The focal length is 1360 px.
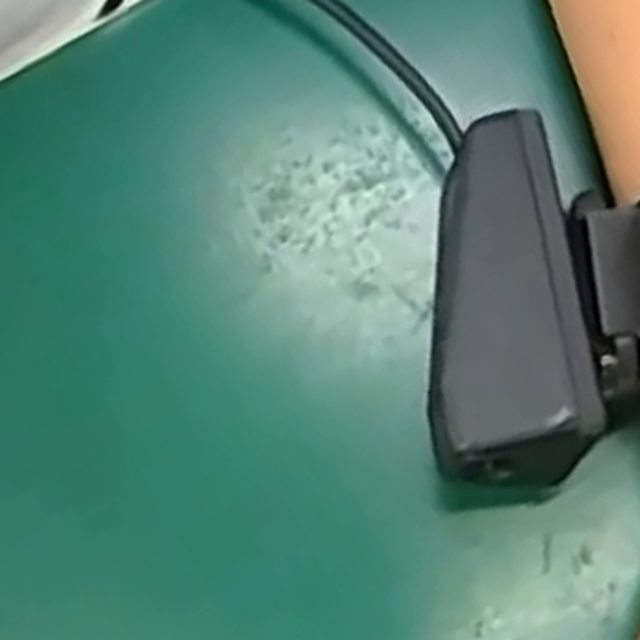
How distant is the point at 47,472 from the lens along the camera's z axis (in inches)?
19.97

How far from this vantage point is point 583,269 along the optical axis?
0.832ft

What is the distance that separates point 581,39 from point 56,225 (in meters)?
0.285

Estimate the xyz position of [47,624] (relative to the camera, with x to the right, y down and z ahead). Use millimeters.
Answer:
(-97, 109, 490)

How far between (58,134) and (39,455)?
11.8cm

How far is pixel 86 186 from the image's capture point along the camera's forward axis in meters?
0.525

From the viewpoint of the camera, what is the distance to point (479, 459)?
247 mm

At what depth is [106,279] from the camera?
20.67 inches

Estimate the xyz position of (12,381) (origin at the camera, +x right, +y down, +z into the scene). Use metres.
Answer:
(-0.112, 0.023, 0.512)

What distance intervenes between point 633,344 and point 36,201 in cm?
31.9

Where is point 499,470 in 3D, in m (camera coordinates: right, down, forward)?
(0.034, 0.028, 0.254)

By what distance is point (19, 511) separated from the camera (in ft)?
1.640

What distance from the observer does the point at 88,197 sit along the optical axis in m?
0.525

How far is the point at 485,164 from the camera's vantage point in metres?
0.266

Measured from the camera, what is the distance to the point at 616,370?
0.253 metres

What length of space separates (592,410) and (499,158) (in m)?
0.054
